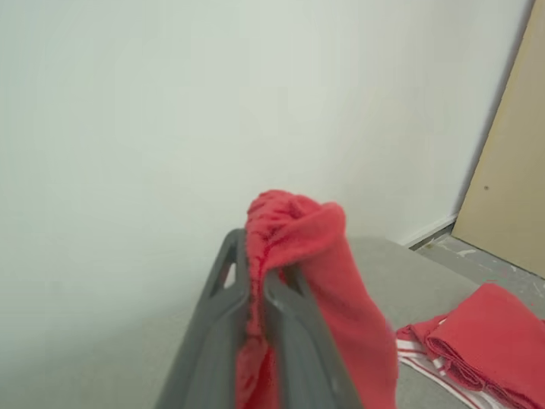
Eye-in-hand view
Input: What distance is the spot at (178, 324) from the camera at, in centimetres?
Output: approx. 42.3 cm
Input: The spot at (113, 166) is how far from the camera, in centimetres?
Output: approx. 46.8 cm
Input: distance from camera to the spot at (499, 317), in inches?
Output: approx. 17.4 in
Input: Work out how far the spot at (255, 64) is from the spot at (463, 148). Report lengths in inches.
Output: approx. 33.5 in
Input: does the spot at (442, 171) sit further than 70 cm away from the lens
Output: yes
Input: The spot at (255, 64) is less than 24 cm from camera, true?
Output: no
